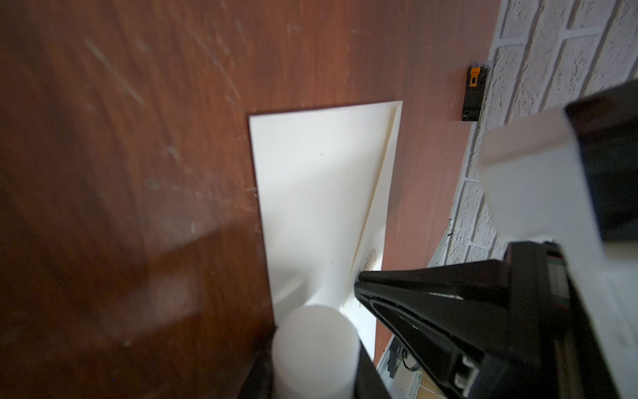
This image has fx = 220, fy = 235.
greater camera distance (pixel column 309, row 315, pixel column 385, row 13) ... Pixel column 385, row 13.
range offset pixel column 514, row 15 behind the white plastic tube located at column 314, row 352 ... 0.365 metres.
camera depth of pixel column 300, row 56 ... 0.071 metres.
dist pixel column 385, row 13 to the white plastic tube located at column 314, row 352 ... 0.133 metres.
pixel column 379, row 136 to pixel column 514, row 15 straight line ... 0.538 metres.
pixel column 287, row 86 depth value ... 0.070 metres.
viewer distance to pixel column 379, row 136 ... 0.128 metres.
